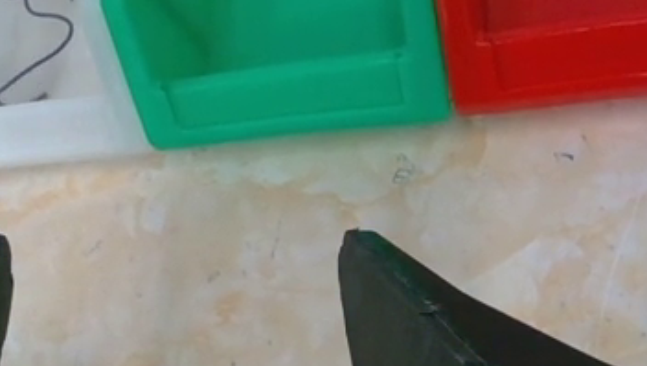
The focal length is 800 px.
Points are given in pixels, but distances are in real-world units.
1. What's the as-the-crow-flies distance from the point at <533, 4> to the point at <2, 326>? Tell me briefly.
approx 248 millimetres
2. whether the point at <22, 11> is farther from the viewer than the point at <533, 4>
yep
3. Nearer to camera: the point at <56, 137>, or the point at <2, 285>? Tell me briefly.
The closer one is the point at <2, 285>.
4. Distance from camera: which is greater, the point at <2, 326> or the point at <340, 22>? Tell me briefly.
Probably the point at <340, 22>.
